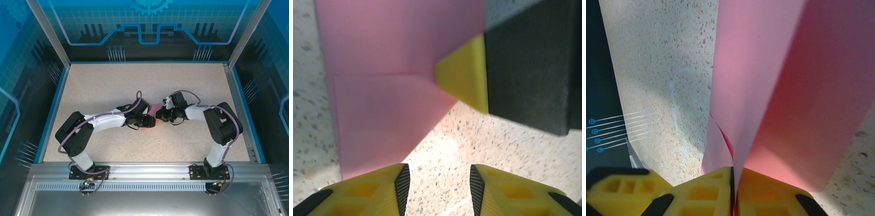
**Question:** how to center the jaws on the paper seen at (383,67)? left or right, up or down, how much
Answer in a sentence.
**Answer:** Move 3.9 cm left and 4.3 cm up.

